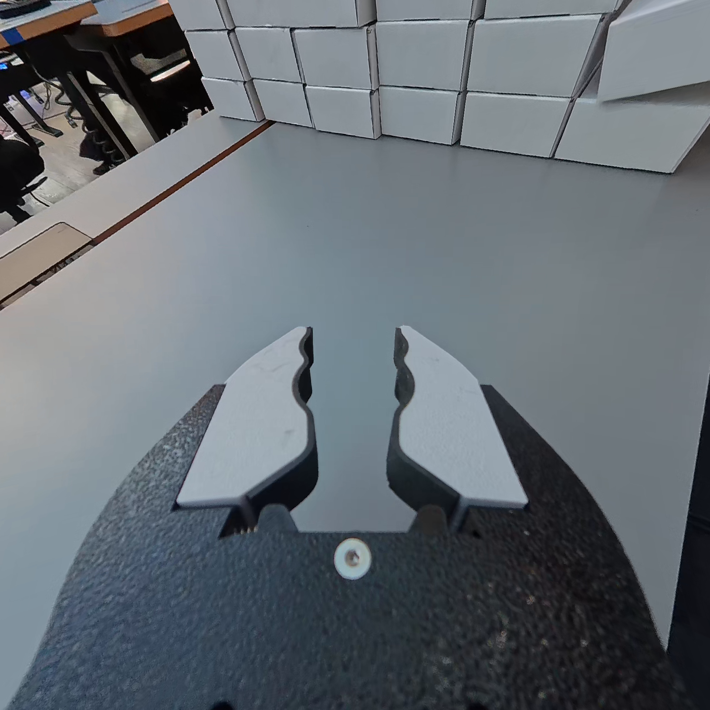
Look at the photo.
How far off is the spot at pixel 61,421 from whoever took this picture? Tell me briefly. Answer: Maybe 9.4 inches.
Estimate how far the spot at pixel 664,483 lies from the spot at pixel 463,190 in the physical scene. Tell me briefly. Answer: About 11.9 inches, straight-line.
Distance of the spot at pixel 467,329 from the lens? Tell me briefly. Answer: Estimated at 9.1 inches.
